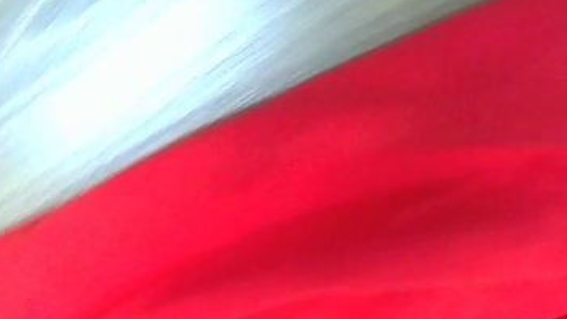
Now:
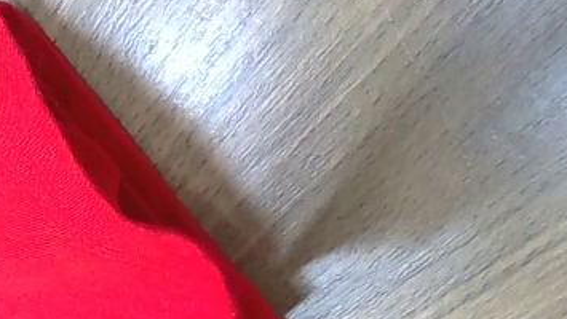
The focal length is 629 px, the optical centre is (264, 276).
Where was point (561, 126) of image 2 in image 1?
out of view
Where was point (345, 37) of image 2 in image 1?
out of view
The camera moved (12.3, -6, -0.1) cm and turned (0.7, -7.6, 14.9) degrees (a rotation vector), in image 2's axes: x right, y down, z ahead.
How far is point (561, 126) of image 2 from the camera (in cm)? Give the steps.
Same point in image 1: out of view, so can't triangulate
Estimated depth ≈ 12.8 cm
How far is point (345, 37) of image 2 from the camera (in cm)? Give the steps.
Same point in image 1: out of view, so can't triangulate
Estimated depth ≈ 12.7 cm
